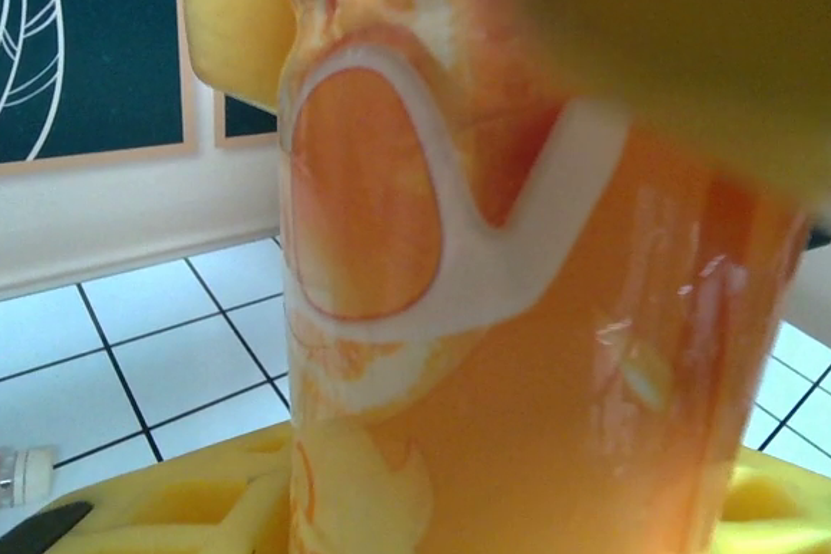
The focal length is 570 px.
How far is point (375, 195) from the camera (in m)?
0.050
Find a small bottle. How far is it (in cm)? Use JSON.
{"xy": [23, 472], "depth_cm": 35.0}
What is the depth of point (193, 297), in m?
0.553
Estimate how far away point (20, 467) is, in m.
0.351
